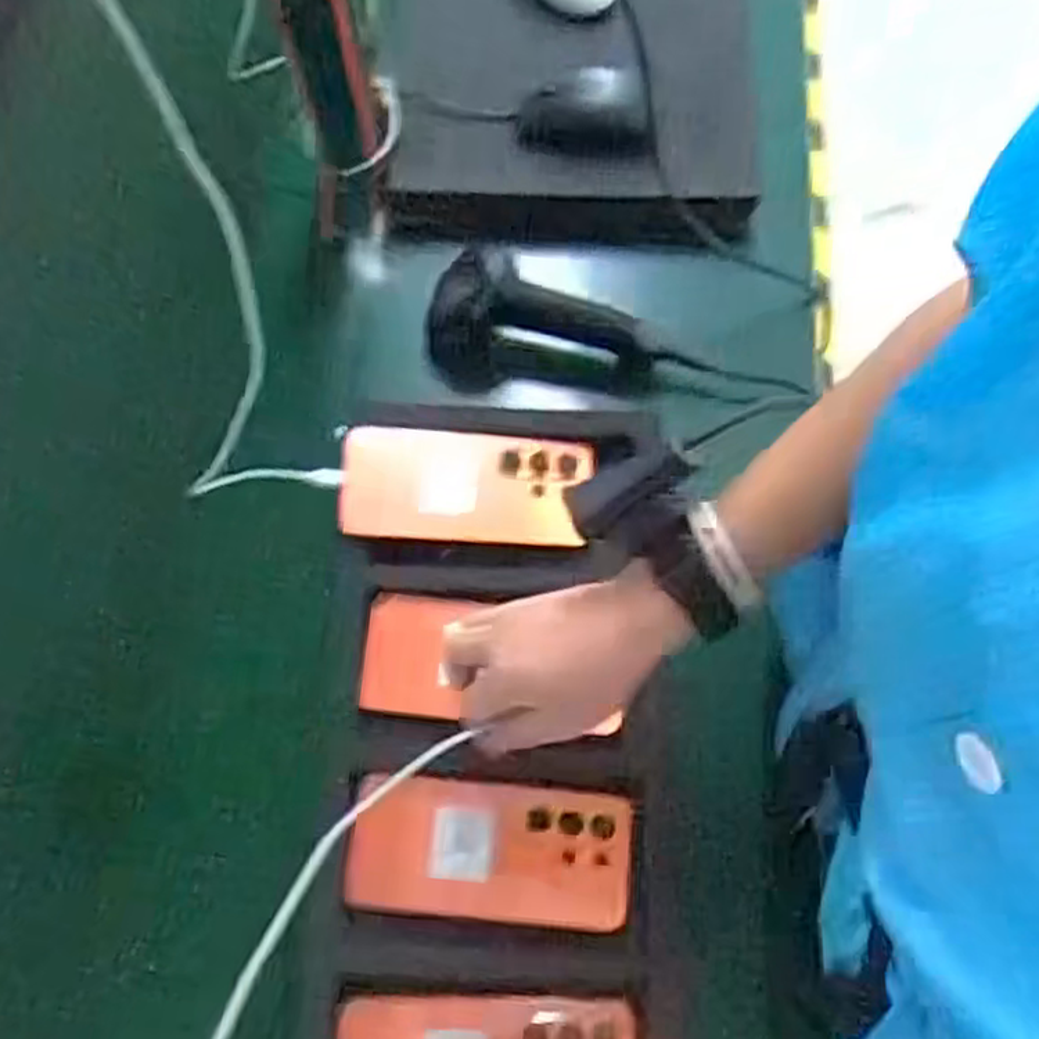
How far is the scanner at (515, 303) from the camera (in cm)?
69.9
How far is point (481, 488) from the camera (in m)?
0.66
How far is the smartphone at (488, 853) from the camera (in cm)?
58.0
